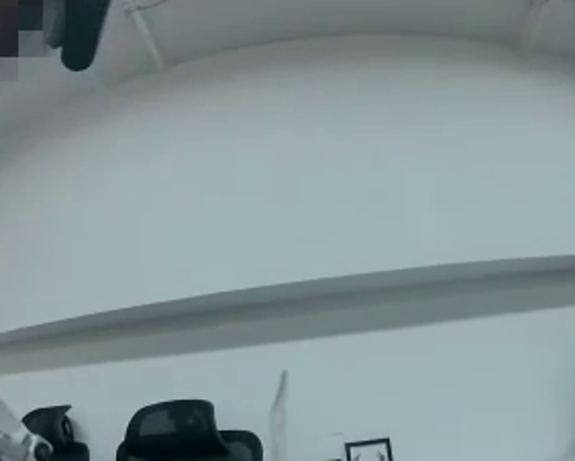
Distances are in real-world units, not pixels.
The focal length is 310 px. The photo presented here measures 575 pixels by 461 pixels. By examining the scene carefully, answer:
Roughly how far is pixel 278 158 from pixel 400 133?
0.50 m

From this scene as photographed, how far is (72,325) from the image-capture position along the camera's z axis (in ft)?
3.31

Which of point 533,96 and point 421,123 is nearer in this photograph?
point 421,123

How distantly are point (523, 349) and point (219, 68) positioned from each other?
6.148 feet

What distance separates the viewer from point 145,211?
1162 mm

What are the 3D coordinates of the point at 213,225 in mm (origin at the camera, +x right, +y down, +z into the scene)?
(-257, -23, 1083)

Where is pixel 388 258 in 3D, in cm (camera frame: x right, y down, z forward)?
(31.5, 7.6, 94.7)

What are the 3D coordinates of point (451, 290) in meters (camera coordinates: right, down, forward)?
(0.584, 0.187, 1.008)

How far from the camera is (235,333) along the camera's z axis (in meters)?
1.00

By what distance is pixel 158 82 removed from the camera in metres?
1.66

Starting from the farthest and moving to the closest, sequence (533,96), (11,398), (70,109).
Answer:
(70,109)
(533,96)
(11,398)

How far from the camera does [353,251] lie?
0.97 meters

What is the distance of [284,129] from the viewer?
1.31 metres

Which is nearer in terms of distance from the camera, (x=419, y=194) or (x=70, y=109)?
(x=419, y=194)

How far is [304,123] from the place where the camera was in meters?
1.31

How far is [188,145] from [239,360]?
0.91 m

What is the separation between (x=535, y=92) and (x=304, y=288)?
64.90 inches

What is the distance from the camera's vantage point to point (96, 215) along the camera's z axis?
1.19 meters

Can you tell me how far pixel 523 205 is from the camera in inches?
40.46

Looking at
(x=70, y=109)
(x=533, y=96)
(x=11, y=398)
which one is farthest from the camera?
(x=70, y=109)

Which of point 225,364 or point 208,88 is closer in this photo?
point 225,364

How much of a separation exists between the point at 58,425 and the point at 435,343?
4.293ft

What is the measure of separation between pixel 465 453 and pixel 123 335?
4.197 feet
